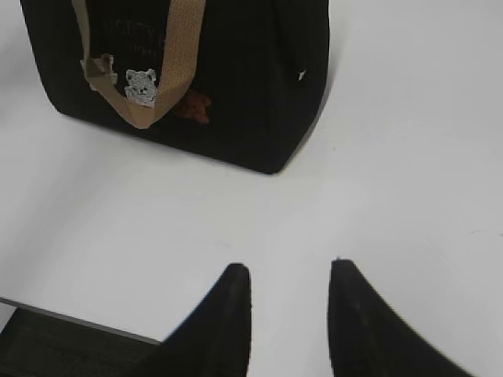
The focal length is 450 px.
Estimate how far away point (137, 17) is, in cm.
35.9
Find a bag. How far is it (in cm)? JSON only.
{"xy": [257, 100], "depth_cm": 37.0}
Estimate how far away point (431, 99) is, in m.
0.47
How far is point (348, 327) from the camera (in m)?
0.10
